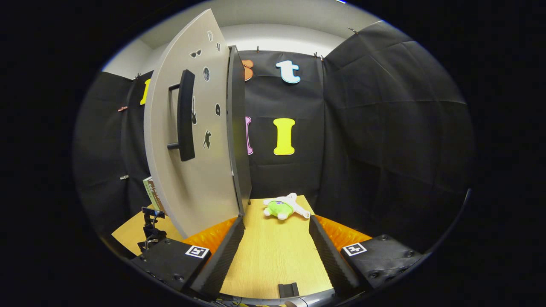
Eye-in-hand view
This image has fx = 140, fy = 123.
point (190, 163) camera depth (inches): 7.7
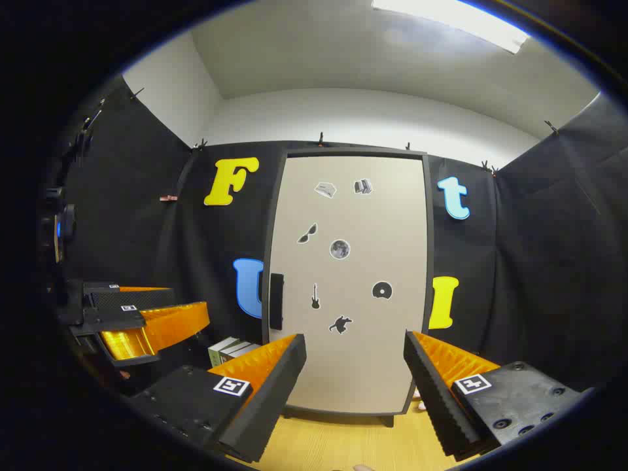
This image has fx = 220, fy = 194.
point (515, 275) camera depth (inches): 24.3
